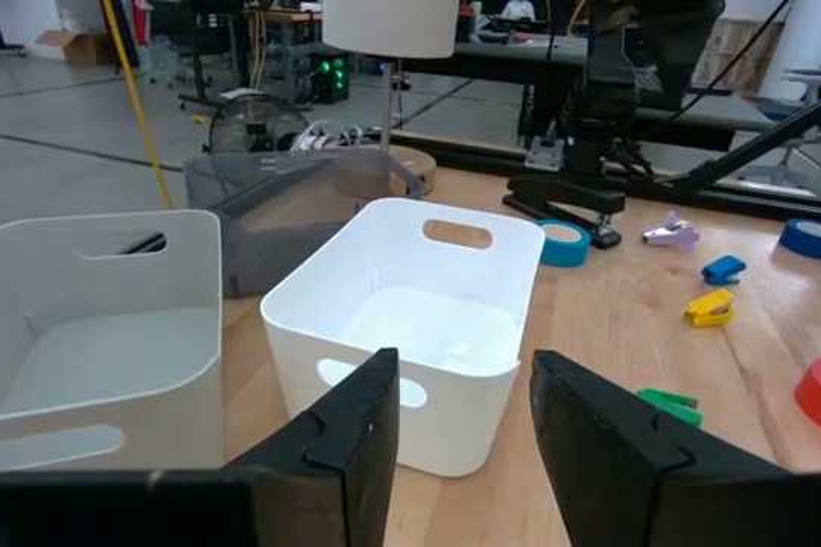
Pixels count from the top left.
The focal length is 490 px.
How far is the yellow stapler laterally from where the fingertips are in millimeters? 233 millimetres right
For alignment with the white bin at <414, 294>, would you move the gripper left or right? left
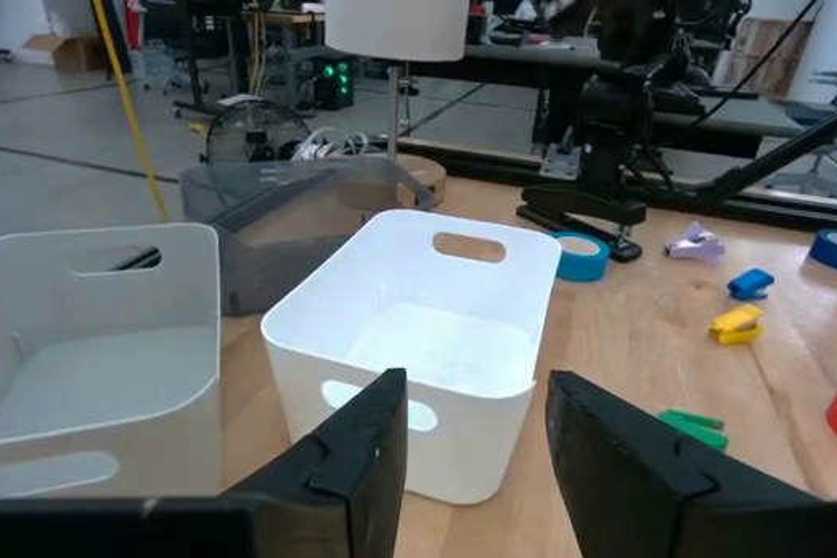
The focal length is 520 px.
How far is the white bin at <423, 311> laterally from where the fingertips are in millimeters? 13 millimetres left
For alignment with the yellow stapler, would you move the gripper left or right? right
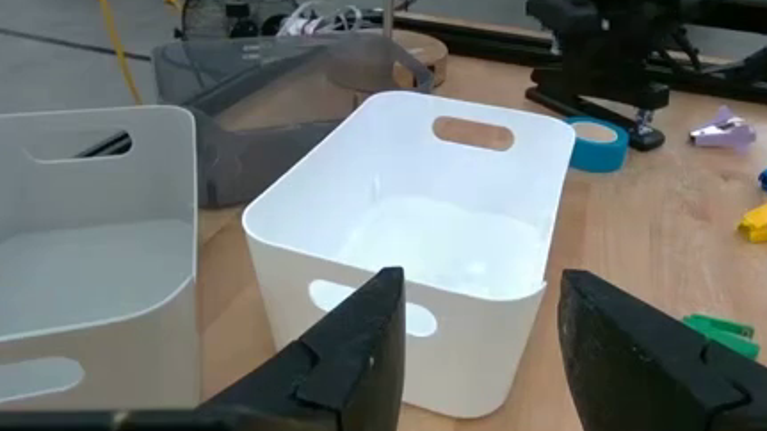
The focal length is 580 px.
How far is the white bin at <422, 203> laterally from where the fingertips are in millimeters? 13 millimetres left
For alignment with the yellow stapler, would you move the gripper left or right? right
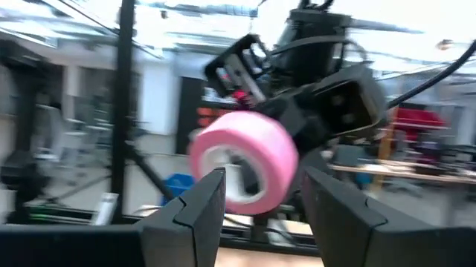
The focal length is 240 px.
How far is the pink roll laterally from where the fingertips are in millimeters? 7 millimetres left
